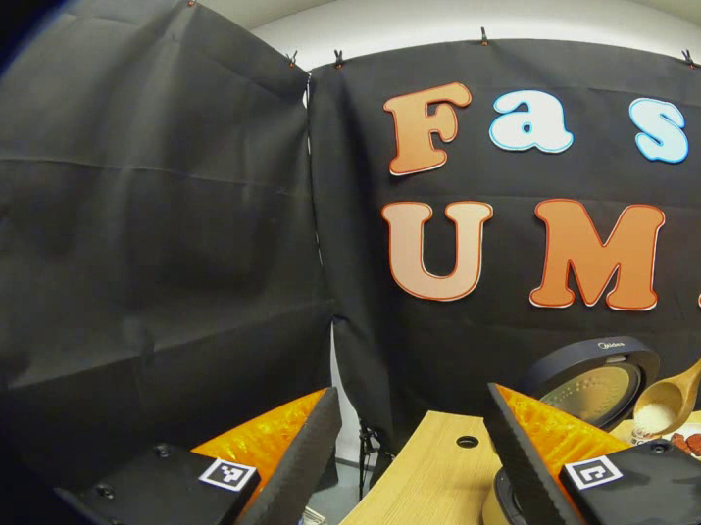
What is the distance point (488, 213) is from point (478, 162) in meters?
0.16

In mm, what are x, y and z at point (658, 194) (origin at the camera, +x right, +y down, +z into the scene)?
(765, -203, 485)

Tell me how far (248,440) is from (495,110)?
0.93 meters

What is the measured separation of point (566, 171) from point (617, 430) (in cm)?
79.6

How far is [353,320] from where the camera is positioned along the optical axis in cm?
100.3

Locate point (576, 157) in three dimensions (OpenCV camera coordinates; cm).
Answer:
(56.2, -31.2, 60.0)

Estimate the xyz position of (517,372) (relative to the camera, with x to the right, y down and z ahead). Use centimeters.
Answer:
(43.8, 34.7, 71.2)

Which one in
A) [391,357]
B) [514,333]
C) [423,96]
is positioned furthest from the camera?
[391,357]

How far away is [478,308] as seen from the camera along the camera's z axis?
766mm

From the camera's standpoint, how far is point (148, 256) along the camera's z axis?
526mm

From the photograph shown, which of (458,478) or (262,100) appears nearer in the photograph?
(458,478)

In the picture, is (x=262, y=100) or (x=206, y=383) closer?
(x=206, y=383)

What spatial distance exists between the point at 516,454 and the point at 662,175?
89.6cm

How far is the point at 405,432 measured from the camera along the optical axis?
101.7 centimetres

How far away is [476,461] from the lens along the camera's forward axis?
537mm

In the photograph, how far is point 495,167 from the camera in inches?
28.18

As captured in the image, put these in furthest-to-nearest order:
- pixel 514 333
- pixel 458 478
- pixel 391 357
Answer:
pixel 391 357 → pixel 514 333 → pixel 458 478

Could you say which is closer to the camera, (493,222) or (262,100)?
(493,222)

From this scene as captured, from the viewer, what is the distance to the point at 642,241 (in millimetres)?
516

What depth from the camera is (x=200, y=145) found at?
63.7 cm

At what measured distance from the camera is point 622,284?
55.0cm

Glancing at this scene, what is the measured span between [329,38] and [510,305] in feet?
4.31

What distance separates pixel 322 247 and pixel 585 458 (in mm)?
970
